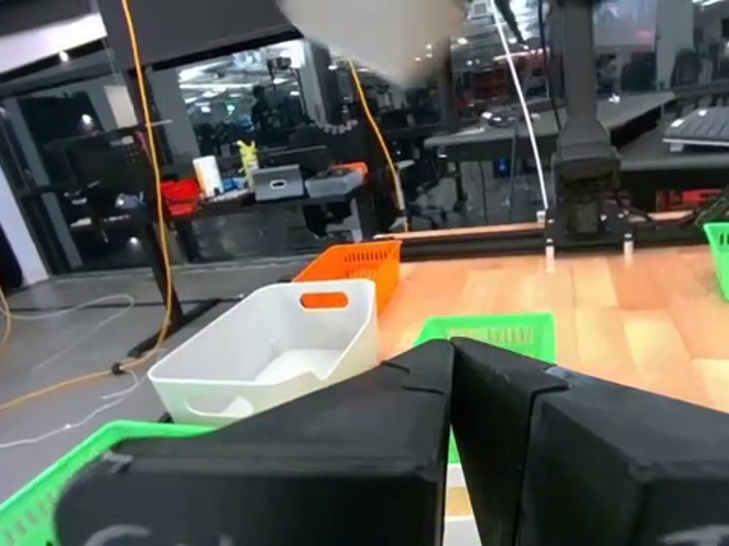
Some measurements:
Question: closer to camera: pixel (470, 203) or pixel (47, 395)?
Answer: pixel (47, 395)

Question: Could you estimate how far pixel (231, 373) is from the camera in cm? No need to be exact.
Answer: 51 cm

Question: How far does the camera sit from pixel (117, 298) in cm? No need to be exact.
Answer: 344 cm

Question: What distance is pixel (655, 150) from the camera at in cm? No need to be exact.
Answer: 100 cm

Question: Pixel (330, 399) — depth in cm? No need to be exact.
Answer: 6 cm

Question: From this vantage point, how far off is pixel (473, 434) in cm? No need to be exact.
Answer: 8 cm

